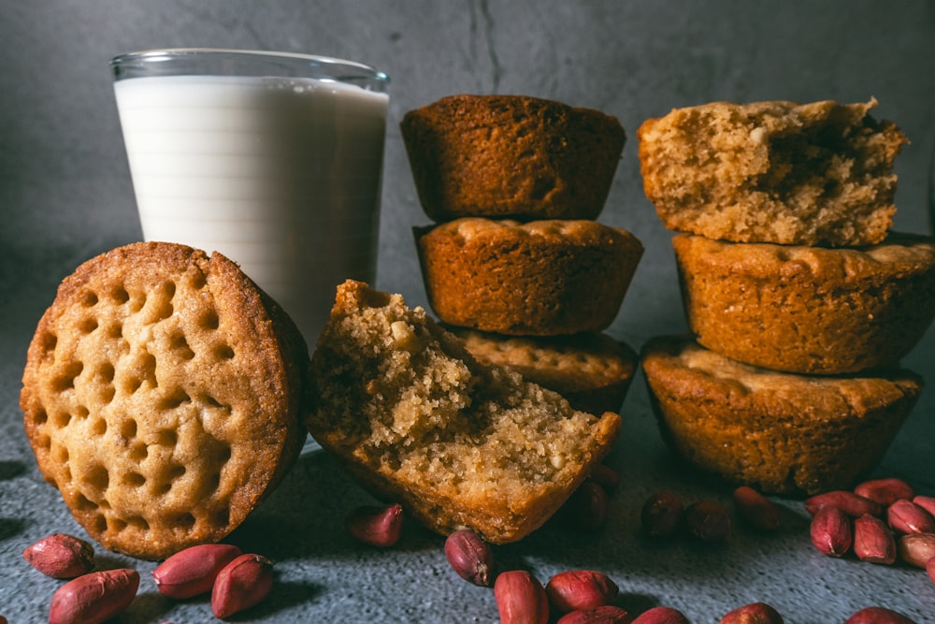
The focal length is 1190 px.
Of the glass of milk and the peanut at (193, 570), which has the smaller depth? Answer in a sentence.

The closer one is the peanut.

what depth is the golden brown cookie crust at (164, 397) at
Tell me briefly.

Maybe 9.7 inches.

Straight-line distance, the glass of milk at (259, 164) to the glass rim at (243, 53)? Tell me briefly.

Roughly 1.1 inches.

So how far is the peanut at (193, 570) from the golden brown cookie crust at (164, 397)? Tell me briefly.

Somewhere around 1.4 inches.

what depth is the glass rim at
Tell me briefly.

Somewhere near 11.7 inches.

What's the straight distance from point (865, 334) over to point (335, 506)? Tell me briefly.

Straight line: 5.2 inches.

Quick one: depth of point (203, 195)? Answer in a sentence.

I'd say 11.9 inches.

